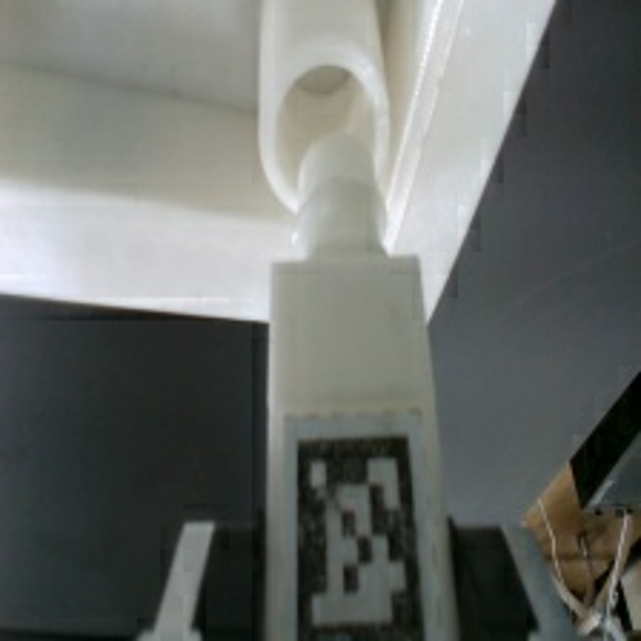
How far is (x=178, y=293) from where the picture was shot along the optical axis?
0.134m

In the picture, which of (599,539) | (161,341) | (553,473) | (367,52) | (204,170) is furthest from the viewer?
(599,539)

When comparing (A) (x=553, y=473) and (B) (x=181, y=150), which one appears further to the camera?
(A) (x=553, y=473)

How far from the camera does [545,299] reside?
201mm

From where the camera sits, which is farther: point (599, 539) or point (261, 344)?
point (599, 539)

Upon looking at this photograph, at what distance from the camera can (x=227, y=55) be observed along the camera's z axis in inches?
5.04

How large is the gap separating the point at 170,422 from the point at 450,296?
137mm

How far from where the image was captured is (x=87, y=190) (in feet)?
0.379

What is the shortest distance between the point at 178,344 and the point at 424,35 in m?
0.133

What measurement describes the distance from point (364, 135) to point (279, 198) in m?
0.027

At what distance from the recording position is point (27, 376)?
19.5 cm

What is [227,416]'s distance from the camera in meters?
0.225

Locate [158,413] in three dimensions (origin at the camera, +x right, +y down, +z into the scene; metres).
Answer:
(-0.080, 0.027, 0.218)

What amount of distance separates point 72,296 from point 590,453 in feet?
3.475

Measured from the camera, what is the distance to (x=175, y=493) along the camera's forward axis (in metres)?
0.258

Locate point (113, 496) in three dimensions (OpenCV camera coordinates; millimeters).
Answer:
(-118, 57, 253)

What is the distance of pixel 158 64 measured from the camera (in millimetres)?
128

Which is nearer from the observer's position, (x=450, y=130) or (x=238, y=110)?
(x=450, y=130)

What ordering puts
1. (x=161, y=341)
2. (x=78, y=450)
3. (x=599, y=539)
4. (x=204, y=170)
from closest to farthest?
(x=204, y=170) < (x=161, y=341) < (x=78, y=450) < (x=599, y=539)

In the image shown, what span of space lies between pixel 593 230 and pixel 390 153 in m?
0.109

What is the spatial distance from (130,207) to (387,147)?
67mm

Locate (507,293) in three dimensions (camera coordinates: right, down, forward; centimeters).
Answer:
(7.9, -0.5, 19.6)

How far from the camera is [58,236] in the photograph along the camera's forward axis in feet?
0.394
